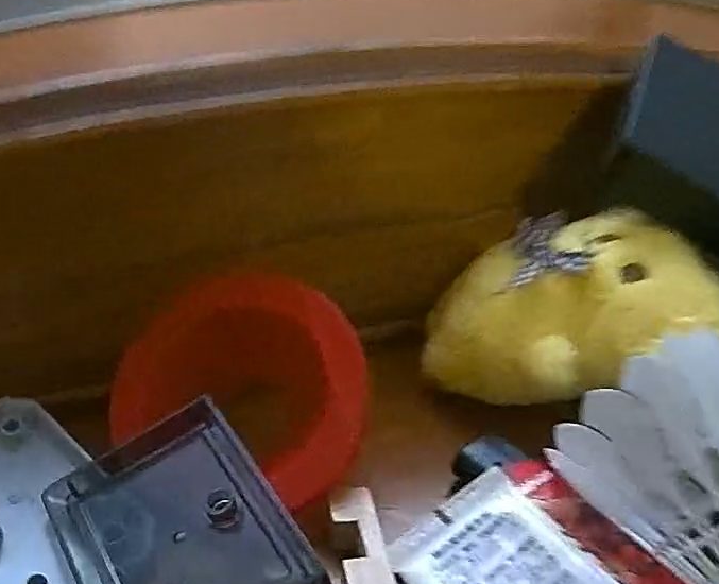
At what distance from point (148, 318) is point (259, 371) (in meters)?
0.038

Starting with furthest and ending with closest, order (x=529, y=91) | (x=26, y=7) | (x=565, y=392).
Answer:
(x=26, y=7)
(x=529, y=91)
(x=565, y=392)

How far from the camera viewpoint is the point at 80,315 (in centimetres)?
21.7

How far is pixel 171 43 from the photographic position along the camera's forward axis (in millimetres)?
233

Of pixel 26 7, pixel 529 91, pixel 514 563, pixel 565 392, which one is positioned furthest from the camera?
pixel 26 7

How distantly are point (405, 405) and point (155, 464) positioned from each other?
0.080 meters

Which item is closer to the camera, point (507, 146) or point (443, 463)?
point (443, 463)

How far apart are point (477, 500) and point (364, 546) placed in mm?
33

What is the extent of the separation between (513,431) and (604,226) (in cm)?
6.7

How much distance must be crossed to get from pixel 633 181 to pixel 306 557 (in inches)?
5.50

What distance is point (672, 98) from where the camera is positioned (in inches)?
8.67

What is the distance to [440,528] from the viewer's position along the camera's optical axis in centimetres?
18.8

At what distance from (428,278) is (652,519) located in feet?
0.371

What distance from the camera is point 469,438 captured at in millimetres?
224

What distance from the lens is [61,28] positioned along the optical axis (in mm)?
261

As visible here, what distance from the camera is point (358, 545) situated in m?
0.184

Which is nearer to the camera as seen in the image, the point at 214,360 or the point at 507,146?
the point at 214,360

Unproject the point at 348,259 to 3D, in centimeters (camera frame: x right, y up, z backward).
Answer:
(-0.3, 1.0, -24.4)

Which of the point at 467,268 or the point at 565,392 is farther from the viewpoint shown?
the point at 467,268

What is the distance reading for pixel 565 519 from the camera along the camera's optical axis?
7.36 inches

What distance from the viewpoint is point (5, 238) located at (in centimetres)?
19.7

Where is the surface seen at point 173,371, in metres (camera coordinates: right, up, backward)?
(-0.050, -0.021, -0.211)

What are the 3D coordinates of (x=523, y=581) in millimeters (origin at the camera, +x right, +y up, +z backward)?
(40, -65, -173)
